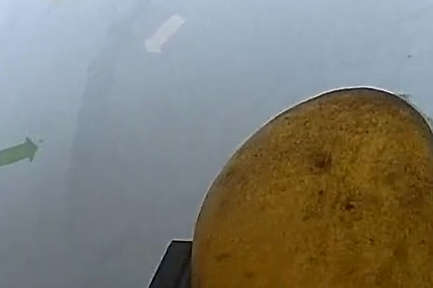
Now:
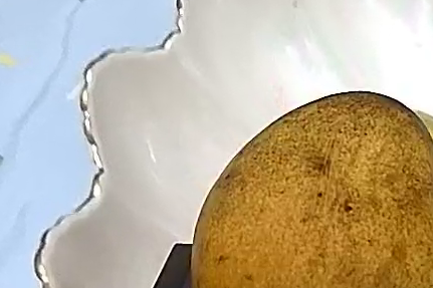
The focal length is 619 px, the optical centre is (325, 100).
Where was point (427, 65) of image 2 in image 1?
out of view
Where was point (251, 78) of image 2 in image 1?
out of view
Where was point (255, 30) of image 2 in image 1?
out of view
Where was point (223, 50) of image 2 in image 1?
out of view
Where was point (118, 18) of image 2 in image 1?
out of view
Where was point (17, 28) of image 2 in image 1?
out of view
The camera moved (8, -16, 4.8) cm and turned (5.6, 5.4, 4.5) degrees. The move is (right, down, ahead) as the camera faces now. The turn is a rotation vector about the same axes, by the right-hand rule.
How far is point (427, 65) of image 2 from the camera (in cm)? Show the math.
Same point in image 1: out of view, so can't triangulate
Depth by eye ≈ 25.3 cm
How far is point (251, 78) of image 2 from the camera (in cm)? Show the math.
Same point in image 1: out of view, so can't triangulate
Depth by eye ≈ 22.3 cm
